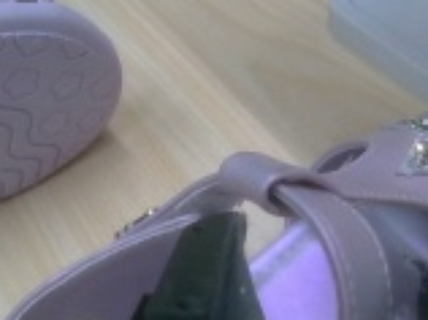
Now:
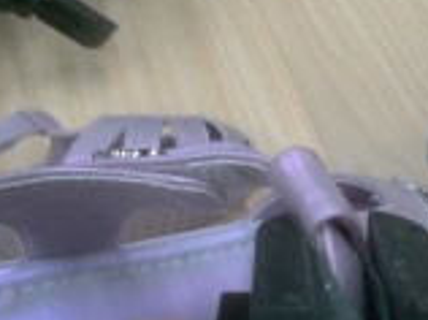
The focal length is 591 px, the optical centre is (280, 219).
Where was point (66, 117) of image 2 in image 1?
out of view
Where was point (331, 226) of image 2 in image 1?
moved
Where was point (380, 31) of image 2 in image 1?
out of view
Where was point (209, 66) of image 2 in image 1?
hidden
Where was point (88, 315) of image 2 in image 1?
out of view
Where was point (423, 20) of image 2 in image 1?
out of view
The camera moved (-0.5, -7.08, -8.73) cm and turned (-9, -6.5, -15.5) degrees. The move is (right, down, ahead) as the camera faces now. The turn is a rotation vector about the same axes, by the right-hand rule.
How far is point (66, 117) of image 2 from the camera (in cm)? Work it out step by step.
Same point in image 1: out of view, so can't triangulate
Depth by eye ≈ 34.2 cm
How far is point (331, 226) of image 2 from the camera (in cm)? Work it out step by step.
Same point in image 1: it moved, so can't triangulate
Depth by eye ≈ 10.4 cm
